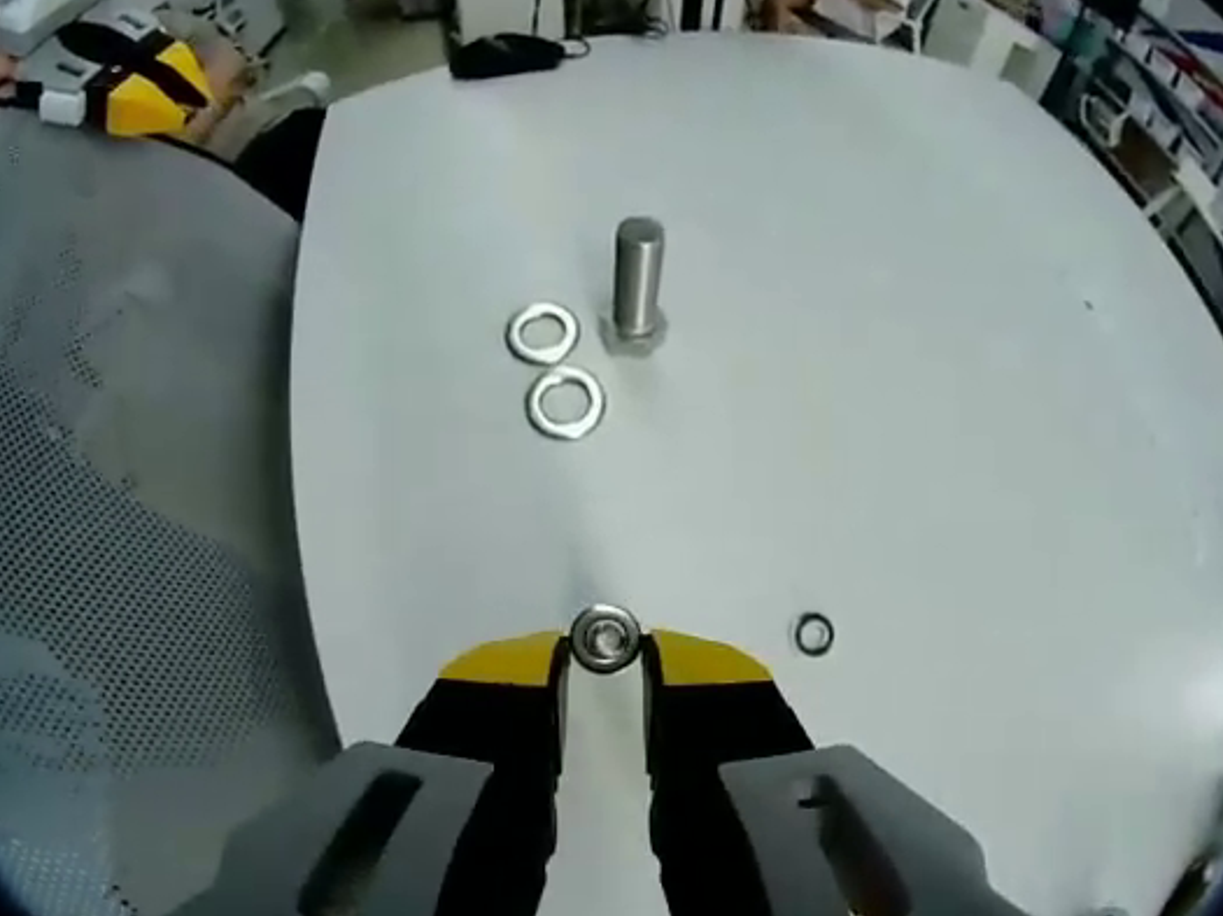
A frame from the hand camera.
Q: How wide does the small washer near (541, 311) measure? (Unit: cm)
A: 3.4 cm
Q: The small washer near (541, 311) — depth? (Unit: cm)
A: 24.4 cm
